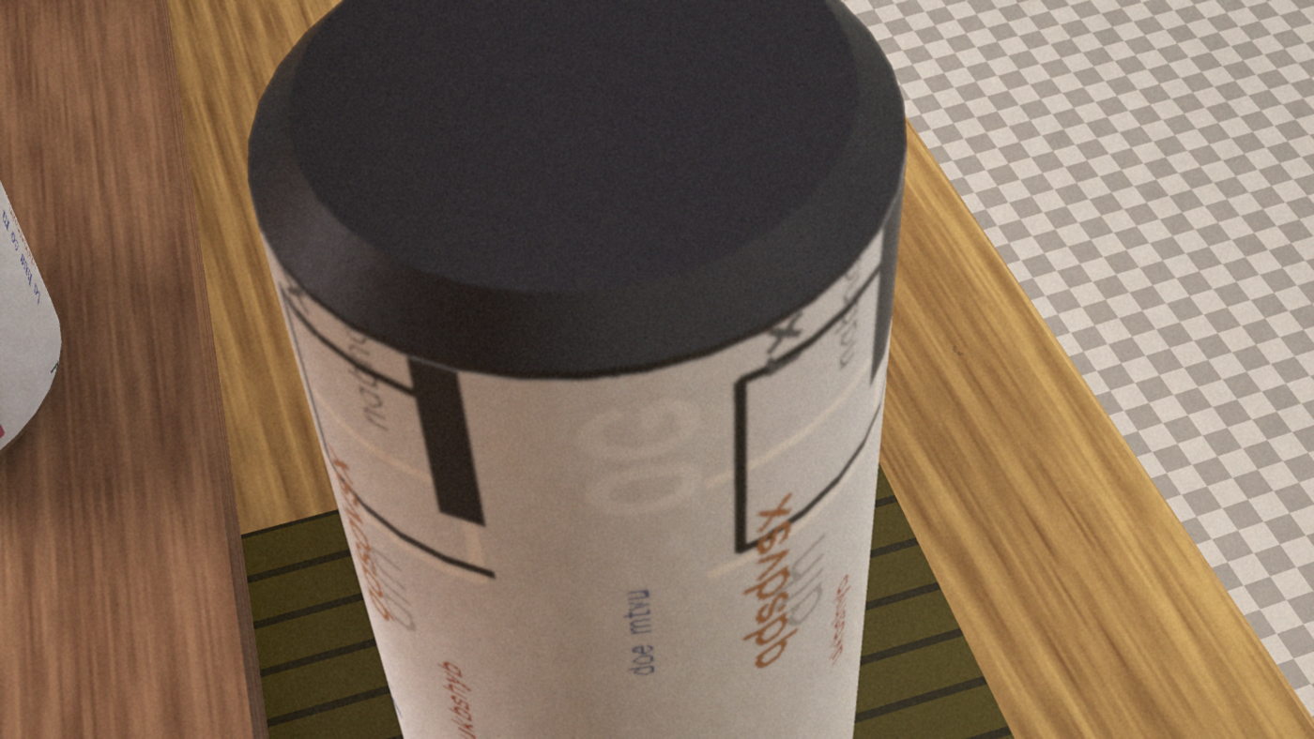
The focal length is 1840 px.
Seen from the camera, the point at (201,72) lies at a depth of 35.4 cm.
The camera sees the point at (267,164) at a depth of 14.3 cm.
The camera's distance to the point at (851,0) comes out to 150.8 cm.
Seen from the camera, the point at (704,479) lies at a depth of 14.4 cm.
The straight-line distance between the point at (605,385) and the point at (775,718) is 5.9 cm.
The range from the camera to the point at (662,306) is 13.1 cm.
